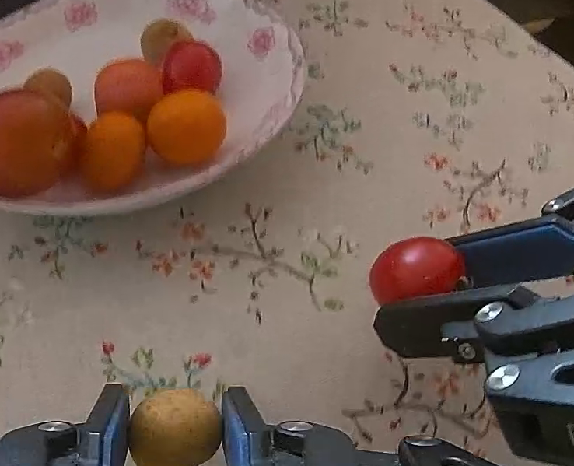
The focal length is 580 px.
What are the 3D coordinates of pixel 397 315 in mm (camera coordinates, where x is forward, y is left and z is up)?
(167, -33, -24)

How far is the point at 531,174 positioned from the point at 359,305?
119mm

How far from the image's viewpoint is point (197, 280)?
0.723 feet

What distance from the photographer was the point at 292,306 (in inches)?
8.47

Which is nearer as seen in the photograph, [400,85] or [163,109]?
[163,109]

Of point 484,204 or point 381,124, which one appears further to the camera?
point 381,124

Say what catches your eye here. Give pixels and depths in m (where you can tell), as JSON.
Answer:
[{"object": "small tan fruit", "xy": [175, 434], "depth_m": 0.132}, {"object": "bowl", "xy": [263, 111]}]

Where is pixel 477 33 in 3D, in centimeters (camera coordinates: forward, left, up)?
(34.2, -12.5, 12.5)

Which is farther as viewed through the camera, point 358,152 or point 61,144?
point 358,152

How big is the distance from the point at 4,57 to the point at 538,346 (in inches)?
11.44

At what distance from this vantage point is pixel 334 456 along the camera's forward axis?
0.316ft

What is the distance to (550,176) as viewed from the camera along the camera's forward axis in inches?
10.48

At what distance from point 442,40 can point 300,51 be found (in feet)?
0.396

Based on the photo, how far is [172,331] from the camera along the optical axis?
20.6cm

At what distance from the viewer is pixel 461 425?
188 mm

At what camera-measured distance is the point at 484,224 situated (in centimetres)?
24.6

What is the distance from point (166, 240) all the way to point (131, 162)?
35 millimetres

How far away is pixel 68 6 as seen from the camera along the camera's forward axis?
30.2 cm
